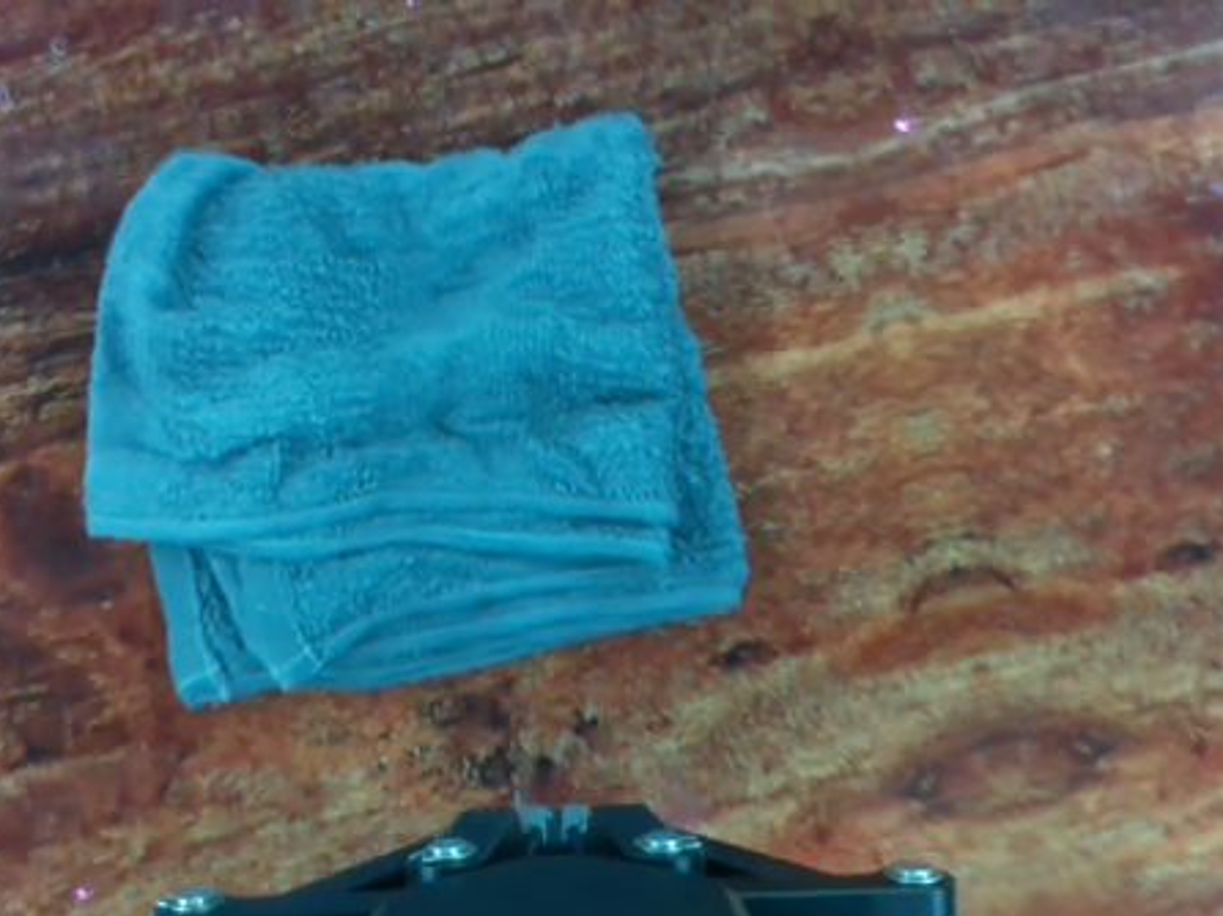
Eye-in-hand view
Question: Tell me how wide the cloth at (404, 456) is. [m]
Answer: 0.195 metres

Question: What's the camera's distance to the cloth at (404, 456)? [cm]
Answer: 38.4 centimetres

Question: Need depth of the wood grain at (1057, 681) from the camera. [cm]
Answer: 40.5 centimetres

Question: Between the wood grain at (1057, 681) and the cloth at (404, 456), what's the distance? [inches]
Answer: 8.8 inches

